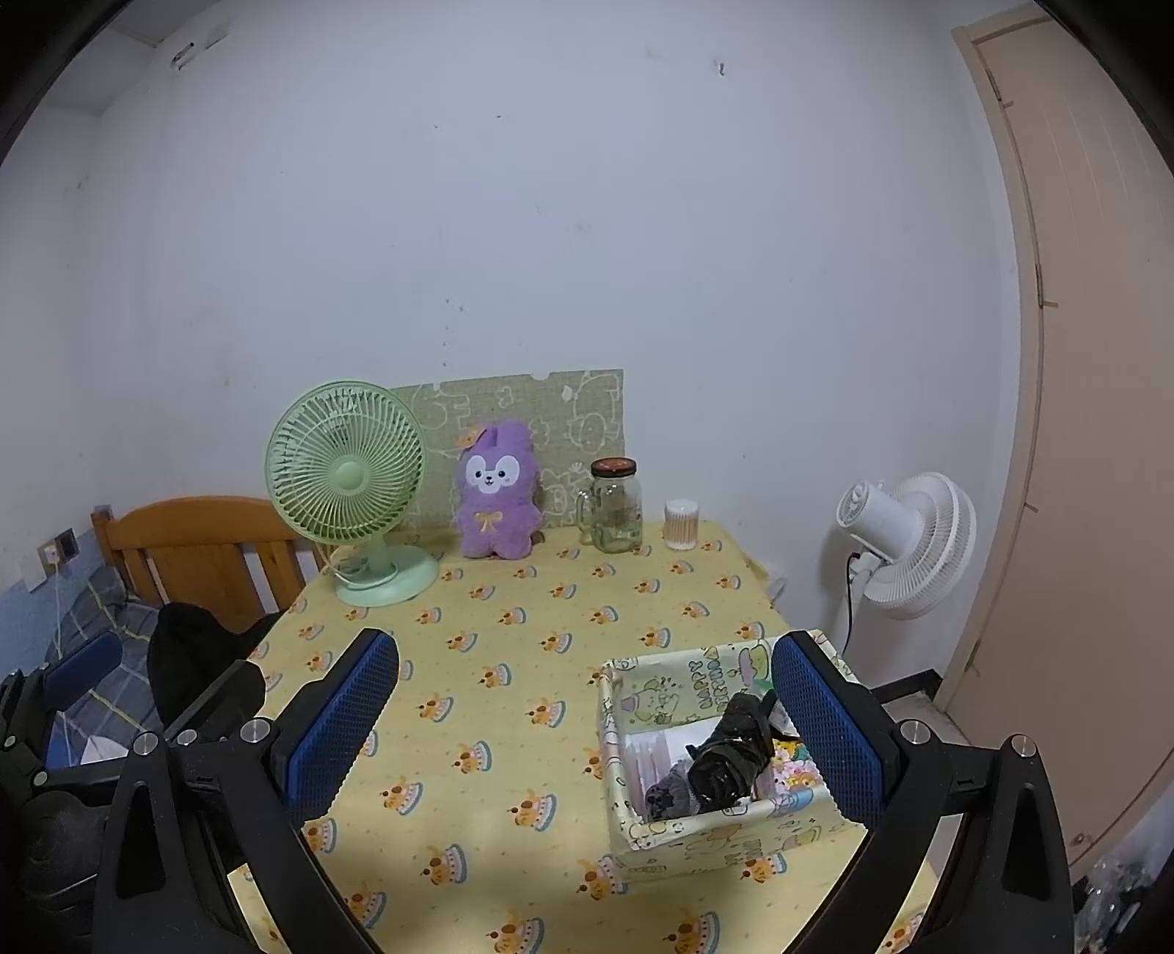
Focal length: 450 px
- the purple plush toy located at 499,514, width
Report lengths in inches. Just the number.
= 4.7
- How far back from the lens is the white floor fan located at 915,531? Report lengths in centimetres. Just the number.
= 65.4
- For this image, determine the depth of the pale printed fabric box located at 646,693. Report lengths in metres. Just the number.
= 0.345
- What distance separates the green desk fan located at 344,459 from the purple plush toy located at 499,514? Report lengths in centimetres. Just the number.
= 27.3
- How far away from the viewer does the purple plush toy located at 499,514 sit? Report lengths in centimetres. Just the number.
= 70.1
